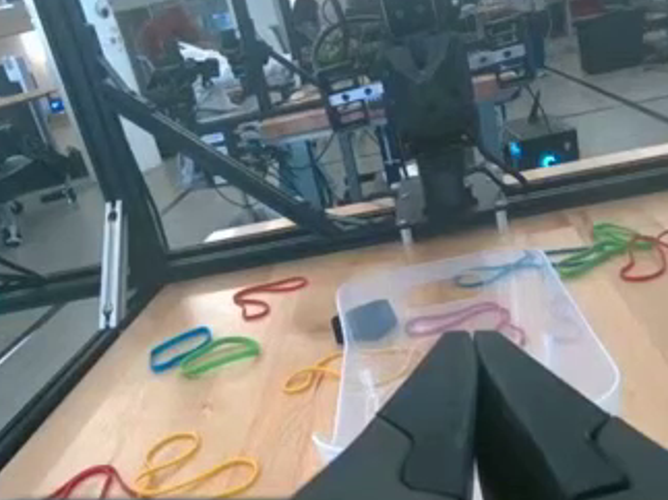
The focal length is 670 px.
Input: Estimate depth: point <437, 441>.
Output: About 6.7 cm.
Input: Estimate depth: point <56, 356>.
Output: About 71.5 cm.
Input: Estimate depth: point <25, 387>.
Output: About 62.6 cm.
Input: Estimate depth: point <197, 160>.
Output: About 74.1 cm.
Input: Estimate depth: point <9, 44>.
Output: About 414.9 cm.
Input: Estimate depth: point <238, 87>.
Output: About 254.3 cm.
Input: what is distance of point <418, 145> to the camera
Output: About 70.9 cm.
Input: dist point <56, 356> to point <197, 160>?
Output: About 24.6 cm.
